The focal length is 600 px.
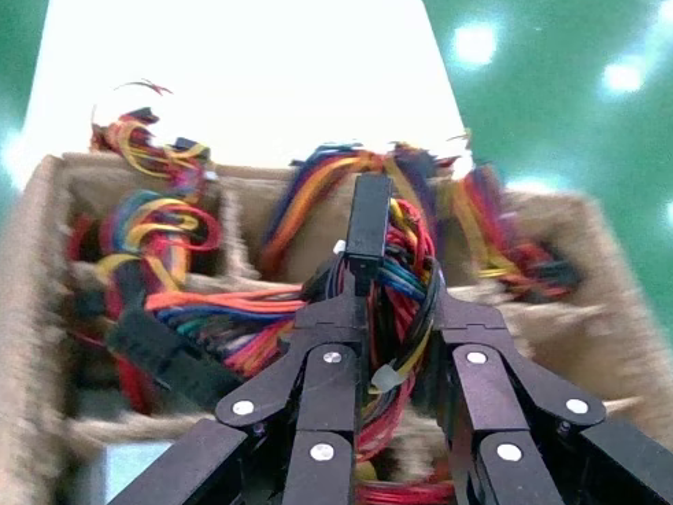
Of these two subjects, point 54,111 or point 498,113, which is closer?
point 54,111

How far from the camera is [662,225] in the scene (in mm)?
1843

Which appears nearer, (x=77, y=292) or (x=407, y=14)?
(x=77, y=292)

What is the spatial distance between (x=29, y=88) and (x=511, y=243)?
4.365 feet

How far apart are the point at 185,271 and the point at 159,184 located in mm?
54

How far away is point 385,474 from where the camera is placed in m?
0.348

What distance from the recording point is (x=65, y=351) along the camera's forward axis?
1.071 feet

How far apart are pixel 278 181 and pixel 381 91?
21.11 inches

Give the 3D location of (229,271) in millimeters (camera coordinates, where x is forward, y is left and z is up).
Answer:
(361, 64, -11)

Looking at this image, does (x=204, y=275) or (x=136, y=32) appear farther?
(x=136, y=32)

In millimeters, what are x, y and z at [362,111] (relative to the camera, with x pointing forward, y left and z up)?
(858, -38, 199)

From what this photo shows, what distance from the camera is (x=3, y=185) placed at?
1.258 m

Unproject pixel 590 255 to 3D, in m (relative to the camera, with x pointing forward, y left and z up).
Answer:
(0.462, -0.199, -0.003)

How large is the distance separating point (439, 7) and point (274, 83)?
1514 millimetres

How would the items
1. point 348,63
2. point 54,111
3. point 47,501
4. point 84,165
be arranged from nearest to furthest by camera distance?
point 47,501, point 84,165, point 54,111, point 348,63

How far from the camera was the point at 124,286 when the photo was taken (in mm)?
316

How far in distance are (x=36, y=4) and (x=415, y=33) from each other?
1.093m

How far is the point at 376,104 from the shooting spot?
0.874 m

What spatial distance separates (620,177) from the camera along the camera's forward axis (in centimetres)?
191.4

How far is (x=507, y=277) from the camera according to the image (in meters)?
0.444

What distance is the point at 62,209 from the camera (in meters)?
0.348

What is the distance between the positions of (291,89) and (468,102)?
1.182 m

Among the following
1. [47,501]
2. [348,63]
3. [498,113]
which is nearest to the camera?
[47,501]
